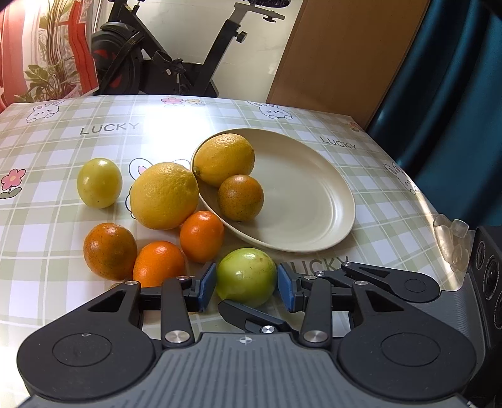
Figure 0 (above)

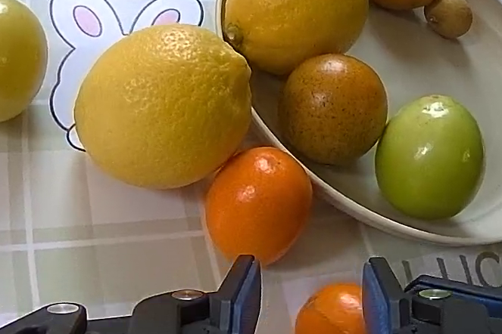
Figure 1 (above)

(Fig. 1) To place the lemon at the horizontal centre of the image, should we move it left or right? right
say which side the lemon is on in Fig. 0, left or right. left
